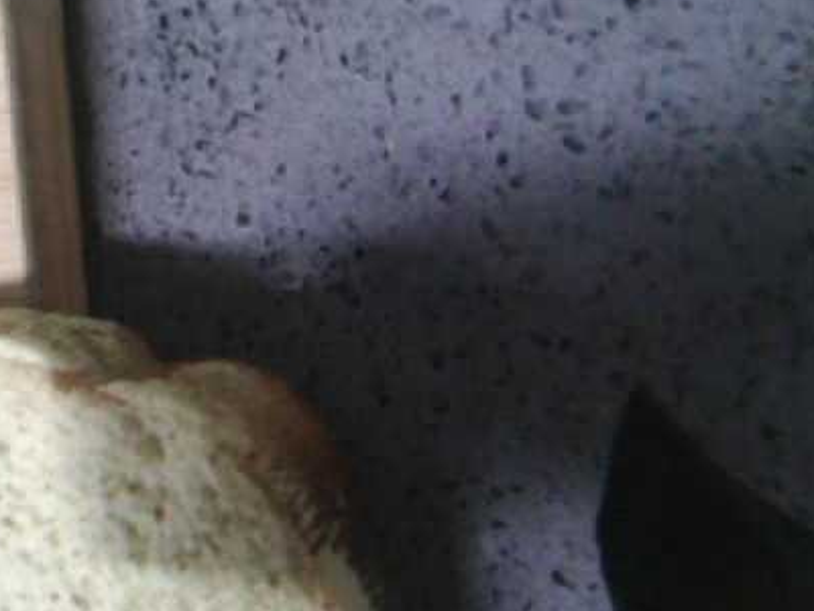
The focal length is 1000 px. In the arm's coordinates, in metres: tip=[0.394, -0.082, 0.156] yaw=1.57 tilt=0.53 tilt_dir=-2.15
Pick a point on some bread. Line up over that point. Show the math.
Bread: pixel (178, 601)
Where the gripper would land: (417, 415)
Gap right in the image ≈ -0.024 m
Gap up in the image ≈ -0.021 m
Image right, in the arm's axes = (cos(yaw), sin(yaw)) = (cos(1.57), sin(1.57)) = (0.001, 1.000)
Image up, in the arm's axes = (-sin(yaw), cos(yaw)) = (-1.000, 0.001)
Move = gap right × image right + gap up × image up = -0.024 × (0.001, 1.000) + (-0.021) × (-1.000, 0.001) = (0.021, -0.024) m
New position = tip + move = (0.394, -0.082) + (0.021, -0.024) = (0.415, -0.106) m
Length of the move = √(0.021² + (-0.024)²) = 0.032 m
Lined up already (within 0.02 m)? 0.032 ≥ 0.02, so no
